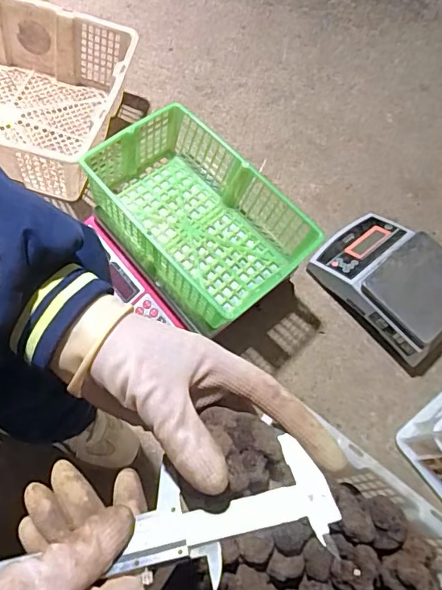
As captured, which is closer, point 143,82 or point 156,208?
point 156,208

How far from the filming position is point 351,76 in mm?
1233

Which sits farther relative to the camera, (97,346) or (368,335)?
(368,335)

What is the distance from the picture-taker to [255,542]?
651 millimetres

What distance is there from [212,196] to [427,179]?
1.814 ft

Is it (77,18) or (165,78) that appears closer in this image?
(77,18)

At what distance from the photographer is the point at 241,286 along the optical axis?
0.789 meters

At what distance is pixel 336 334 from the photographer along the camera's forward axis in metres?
0.914

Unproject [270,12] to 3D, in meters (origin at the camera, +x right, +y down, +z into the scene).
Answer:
(0.126, -0.767, 1.257)

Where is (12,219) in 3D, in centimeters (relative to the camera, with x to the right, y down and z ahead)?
(-11.9, -4.4, 25.5)

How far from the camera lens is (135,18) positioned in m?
1.148

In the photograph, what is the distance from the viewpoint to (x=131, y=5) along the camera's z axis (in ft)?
3.772

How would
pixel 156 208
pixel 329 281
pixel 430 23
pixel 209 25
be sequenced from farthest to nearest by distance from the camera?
pixel 430 23, pixel 209 25, pixel 329 281, pixel 156 208

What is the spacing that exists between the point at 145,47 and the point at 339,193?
57.9 cm

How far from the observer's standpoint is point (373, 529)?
66.8 centimetres

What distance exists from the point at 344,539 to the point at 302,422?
1.521 feet

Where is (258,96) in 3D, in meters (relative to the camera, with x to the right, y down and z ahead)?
(0.078, -0.472, 1.111)

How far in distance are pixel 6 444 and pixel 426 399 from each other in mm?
698

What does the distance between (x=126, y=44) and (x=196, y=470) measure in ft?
2.843

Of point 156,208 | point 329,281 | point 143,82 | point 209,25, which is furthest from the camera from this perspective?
point 209,25

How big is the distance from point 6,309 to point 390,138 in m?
1.102

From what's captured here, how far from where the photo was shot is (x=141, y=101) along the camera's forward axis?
1.023 metres

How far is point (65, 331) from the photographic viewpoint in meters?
0.273
